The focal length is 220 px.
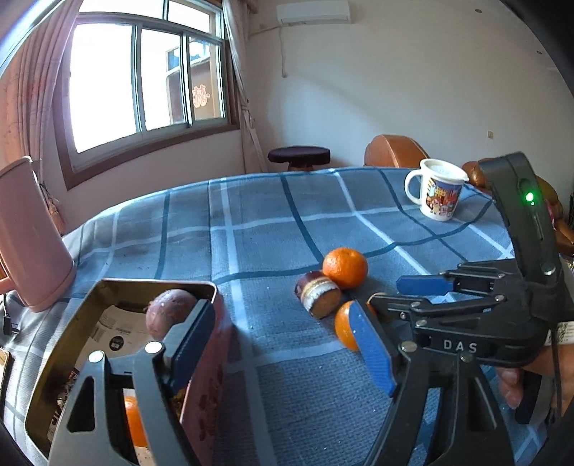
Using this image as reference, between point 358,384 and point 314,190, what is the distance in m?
0.306

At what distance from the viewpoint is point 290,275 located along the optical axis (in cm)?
23.8

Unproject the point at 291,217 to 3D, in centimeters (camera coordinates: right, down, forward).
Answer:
(1.7, -4.2, 32.9)

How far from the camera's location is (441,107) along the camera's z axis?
4.977 ft

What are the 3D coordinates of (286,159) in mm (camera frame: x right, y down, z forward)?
(54, -776, 1872)

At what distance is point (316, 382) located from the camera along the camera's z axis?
0.437 ft

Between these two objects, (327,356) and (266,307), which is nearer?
(327,356)

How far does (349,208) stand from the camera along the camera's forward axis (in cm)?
35.5

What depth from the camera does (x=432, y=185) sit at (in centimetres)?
30.5

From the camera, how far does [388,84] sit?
5.272ft

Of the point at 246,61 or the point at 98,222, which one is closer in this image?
the point at 98,222

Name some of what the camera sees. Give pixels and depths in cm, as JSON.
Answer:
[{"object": "pink tin box", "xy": [206, 394], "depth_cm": 10.6}, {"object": "purple passion fruit", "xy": [168, 314], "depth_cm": 13.9}, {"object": "table", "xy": [269, 222], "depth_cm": 31.8}, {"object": "stool", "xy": [299, 155], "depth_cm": 183.7}, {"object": "big mandarin", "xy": [345, 267], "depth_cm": 20.0}, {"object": "white cartoon mug", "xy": [439, 189], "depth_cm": 29.6}]

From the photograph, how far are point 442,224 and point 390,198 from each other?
114 millimetres

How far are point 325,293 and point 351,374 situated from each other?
70mm

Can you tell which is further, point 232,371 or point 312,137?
point 312,137

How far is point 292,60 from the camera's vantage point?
1738 mm

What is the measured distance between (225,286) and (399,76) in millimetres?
2568

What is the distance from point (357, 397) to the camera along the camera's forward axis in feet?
0.394
